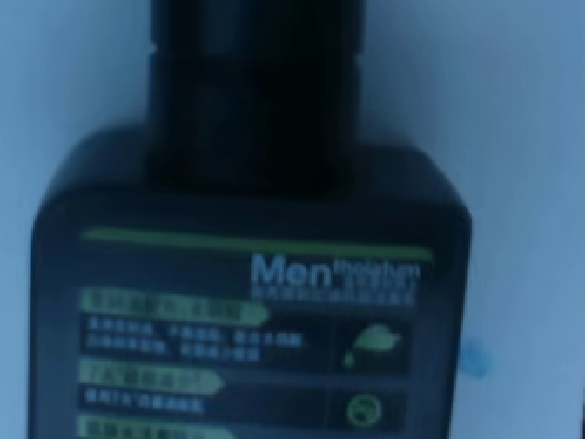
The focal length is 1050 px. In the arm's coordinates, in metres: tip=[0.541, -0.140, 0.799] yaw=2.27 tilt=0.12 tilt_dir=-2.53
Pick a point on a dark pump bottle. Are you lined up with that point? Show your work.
Dark pump bottle: pixel (251, 272)
Where the gripper would land: (180, 299)
Offset right in the image ≈ 0.010 m
Offset up in the image ≈ 0.004 m
Image right, in the arm's axes = (cos(yaw), sin(yaw)) = (cos(2.27), sin(2.27)) = (-0.644, 0.765)
Image up, in the arm's axes = (-sin(yaw), cos(yaw)) = (-0.765, -0.644)
Move = offset right × image right + offset up × image up = 0.010 × (-0.644, 0.765) + 0.004 × (-0.765, -0.644) = (-0.010, 0.005) m
Target = tip + move = (0.541, -0.140) + (-0.010, 0.005) = (0.531, -0.135) m
Distance to move = √((-0.010)² + 0.005²) = 0.011 m
Lined up (within 0.02 m)? 0.011 < 0.02, so yes
